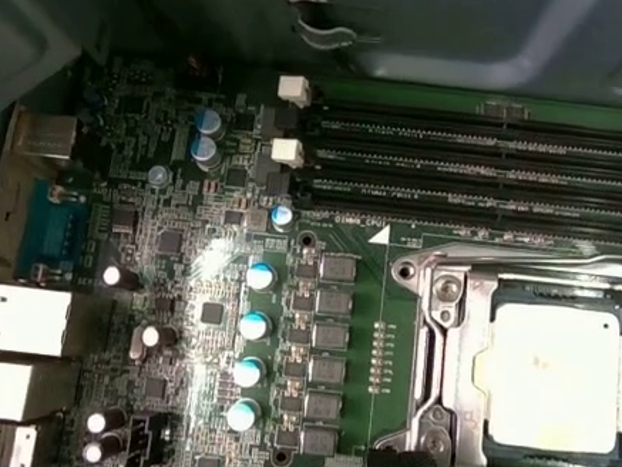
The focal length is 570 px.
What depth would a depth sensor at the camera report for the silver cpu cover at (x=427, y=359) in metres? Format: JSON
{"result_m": 0.168}
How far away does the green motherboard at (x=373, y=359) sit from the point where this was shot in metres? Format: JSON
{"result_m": 0.173}
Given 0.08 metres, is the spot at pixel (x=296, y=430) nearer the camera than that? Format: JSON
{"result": false}
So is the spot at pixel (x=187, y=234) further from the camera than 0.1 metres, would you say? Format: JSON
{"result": true}
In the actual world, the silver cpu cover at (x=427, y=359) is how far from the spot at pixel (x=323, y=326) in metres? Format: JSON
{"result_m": 0.033}
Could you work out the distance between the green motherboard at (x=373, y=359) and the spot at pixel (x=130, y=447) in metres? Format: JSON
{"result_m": 0.074}
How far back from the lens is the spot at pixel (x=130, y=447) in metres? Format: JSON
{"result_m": 0.162}
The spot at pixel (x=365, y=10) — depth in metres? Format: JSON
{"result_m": 0.160}
